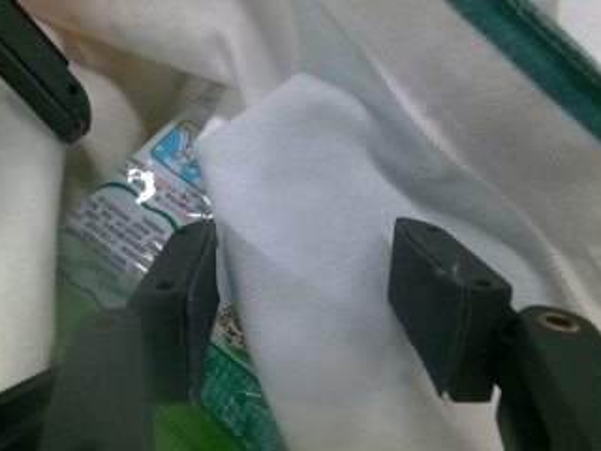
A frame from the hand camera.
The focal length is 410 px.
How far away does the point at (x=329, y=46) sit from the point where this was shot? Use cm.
8.9 cm or so.
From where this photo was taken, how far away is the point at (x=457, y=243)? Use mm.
I'd estimate 83 mm.
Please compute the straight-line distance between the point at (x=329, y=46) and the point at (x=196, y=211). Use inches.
I'd say 2.6 in.
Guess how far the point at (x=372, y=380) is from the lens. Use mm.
I'd say 85 mm.
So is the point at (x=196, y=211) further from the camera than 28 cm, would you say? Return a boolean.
false
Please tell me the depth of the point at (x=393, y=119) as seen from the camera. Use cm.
It's about 8.8 cm away.
